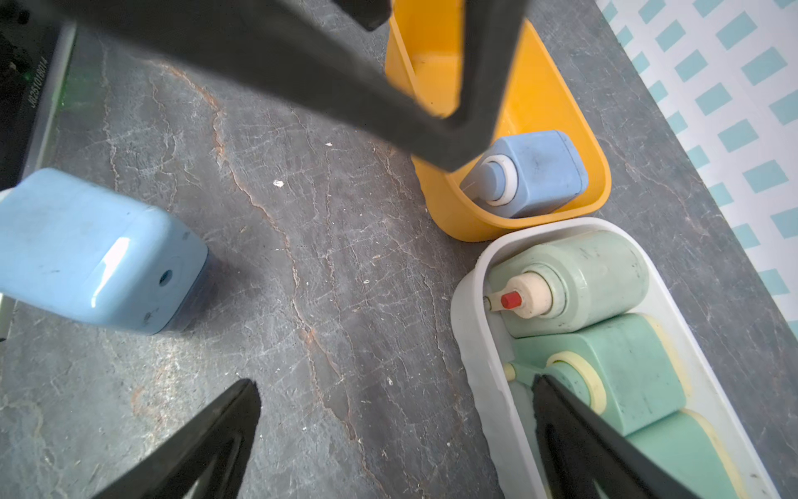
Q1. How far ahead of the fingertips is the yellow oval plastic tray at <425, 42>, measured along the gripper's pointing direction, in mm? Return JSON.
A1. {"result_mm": 316}

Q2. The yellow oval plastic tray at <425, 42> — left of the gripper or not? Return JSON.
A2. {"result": false}

